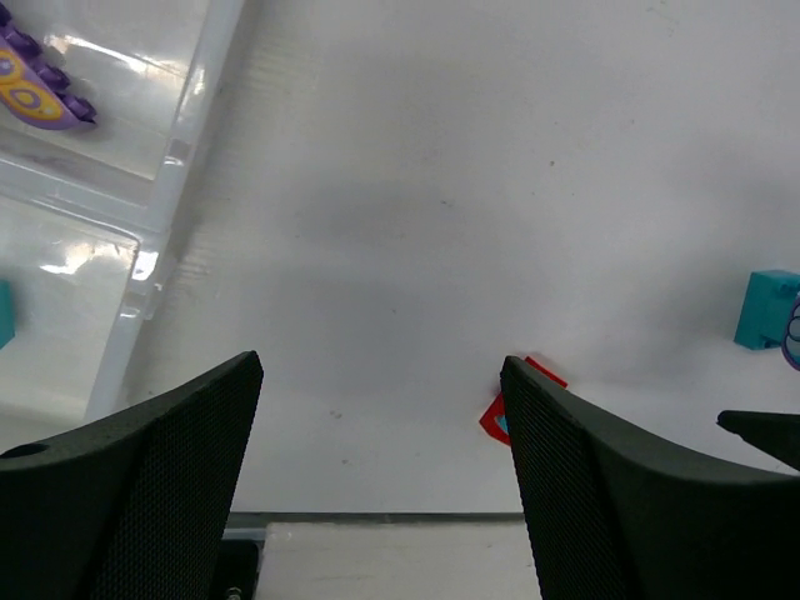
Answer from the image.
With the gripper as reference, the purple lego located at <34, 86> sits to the left.
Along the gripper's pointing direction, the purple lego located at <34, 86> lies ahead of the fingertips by 11.9 cm.
